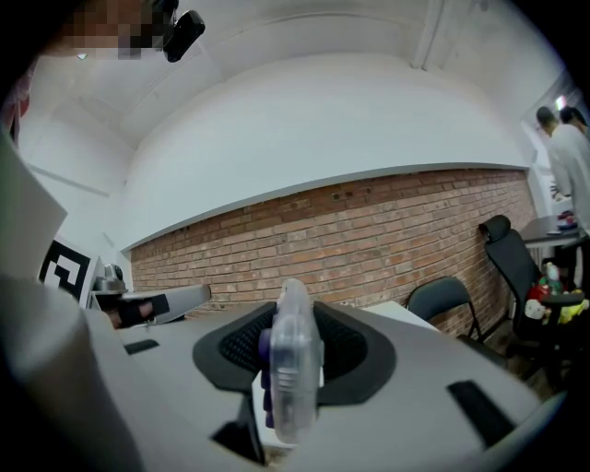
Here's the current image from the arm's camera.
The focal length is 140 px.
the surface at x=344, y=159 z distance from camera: 608 mm
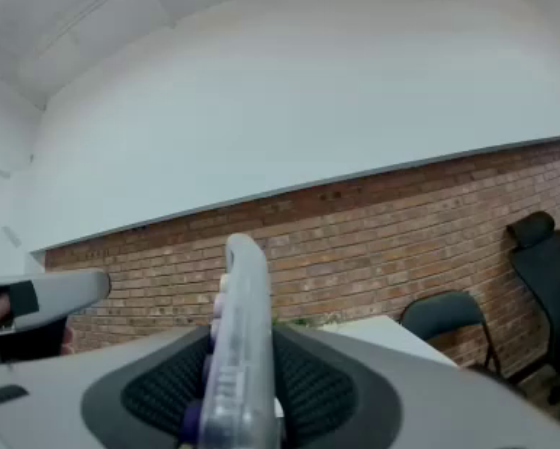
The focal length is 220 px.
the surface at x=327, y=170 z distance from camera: 966 mm
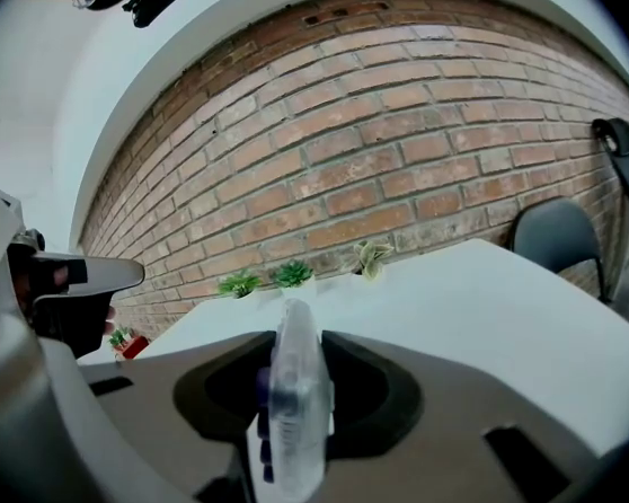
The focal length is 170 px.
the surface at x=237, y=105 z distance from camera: 299 mm
